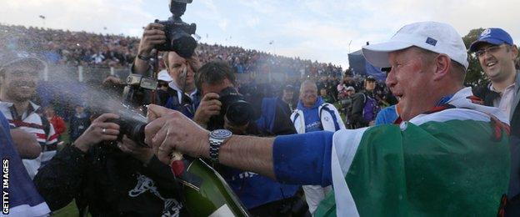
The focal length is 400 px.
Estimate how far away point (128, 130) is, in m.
2.059
